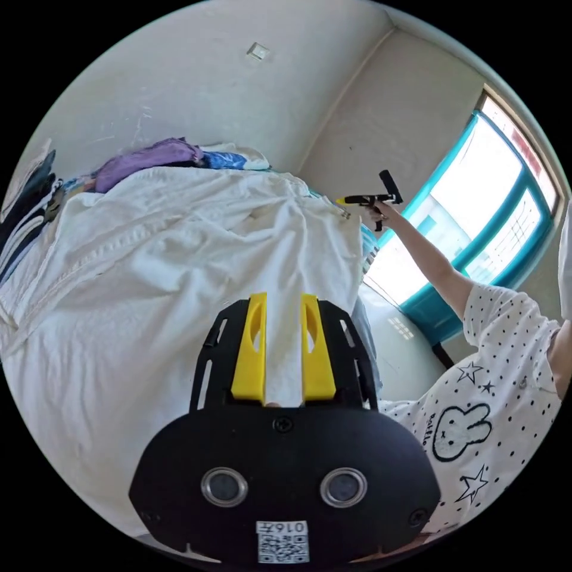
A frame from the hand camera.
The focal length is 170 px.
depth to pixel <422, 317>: 84.8 in
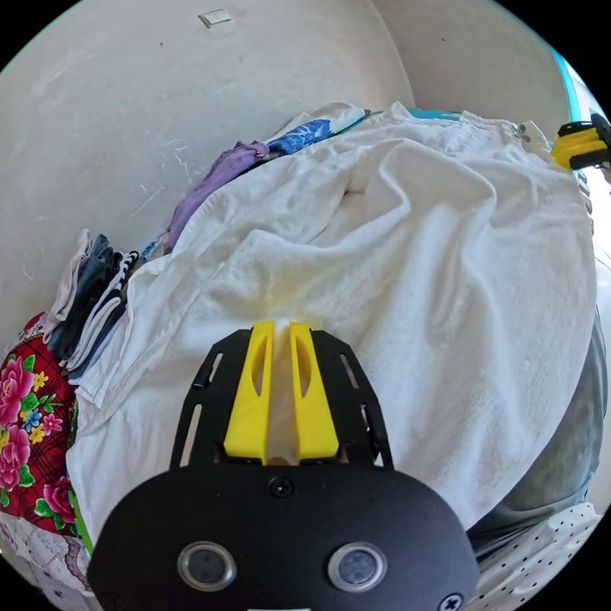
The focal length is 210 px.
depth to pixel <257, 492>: 1.6 in
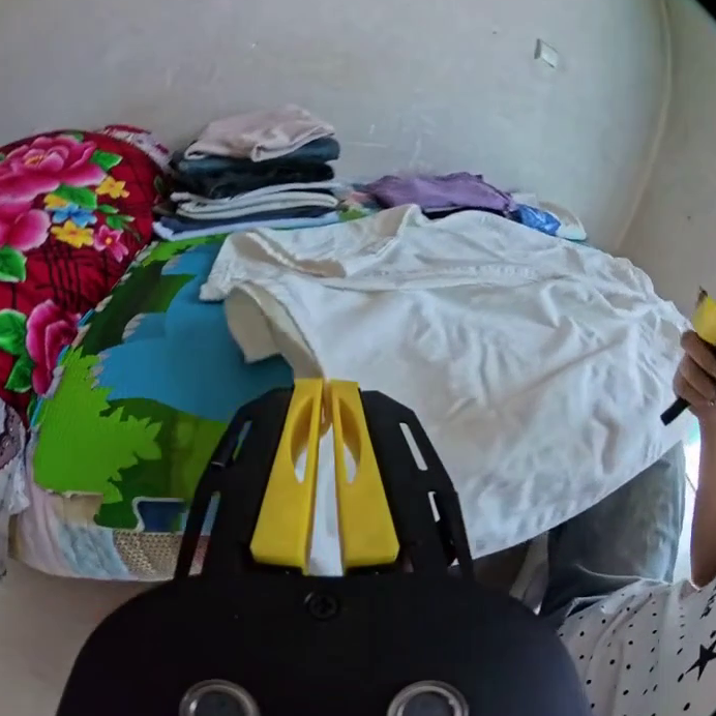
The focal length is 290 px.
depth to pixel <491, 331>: 16.8 in
